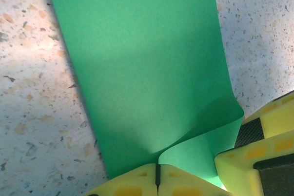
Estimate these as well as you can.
TCP correction for the paper at (x=147, y=61): Left by 0.006 m, up by 0.048 m
remaining fingertip advance to the paper at (x=147, y=61): 0.029 m
